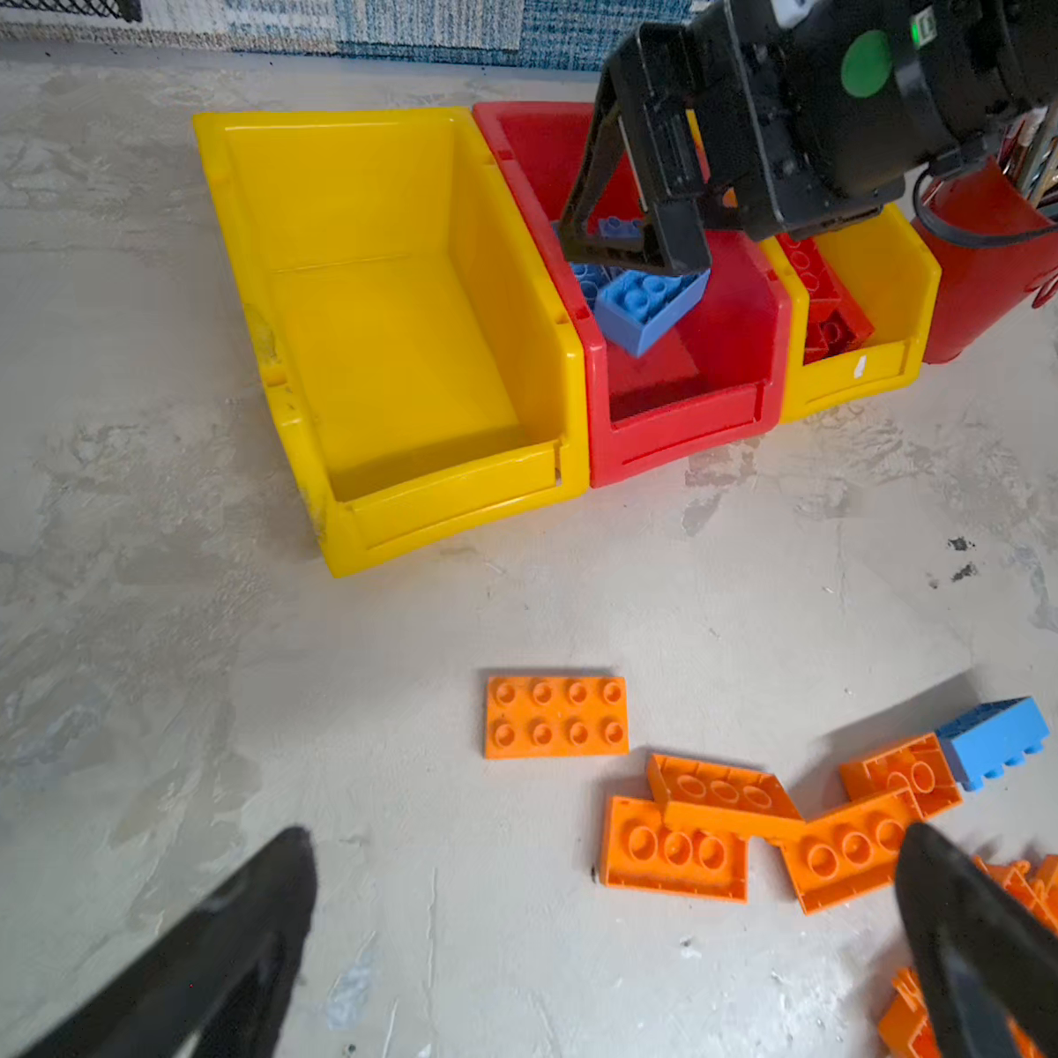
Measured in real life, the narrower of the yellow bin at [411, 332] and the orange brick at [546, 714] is the orange brick.
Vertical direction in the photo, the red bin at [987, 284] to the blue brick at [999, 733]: down.
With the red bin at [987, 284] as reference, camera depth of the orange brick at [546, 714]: closer.
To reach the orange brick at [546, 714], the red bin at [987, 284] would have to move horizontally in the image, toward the left.
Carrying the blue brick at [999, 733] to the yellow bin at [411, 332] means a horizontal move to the left in the frame.
